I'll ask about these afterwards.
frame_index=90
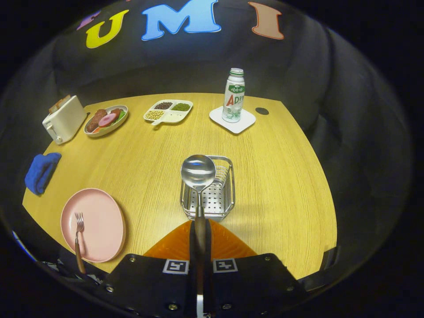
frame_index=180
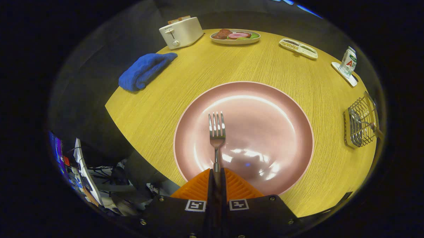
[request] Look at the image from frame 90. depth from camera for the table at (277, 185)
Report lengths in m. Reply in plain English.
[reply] About 0.287 meters.
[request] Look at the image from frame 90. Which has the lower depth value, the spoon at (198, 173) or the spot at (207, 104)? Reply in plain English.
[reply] That's the spoon at (198, 173).
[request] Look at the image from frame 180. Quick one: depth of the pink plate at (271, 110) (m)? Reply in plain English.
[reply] Looks like 0.163 meters.
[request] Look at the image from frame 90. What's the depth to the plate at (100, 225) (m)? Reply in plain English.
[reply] The plate at (100, 225) sits about 0.196 meters away.
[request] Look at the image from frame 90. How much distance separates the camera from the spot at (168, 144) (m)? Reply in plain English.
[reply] It's 0.362 meters away.
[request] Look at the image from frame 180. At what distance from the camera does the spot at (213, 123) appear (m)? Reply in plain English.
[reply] Approximately 0.172 meters.
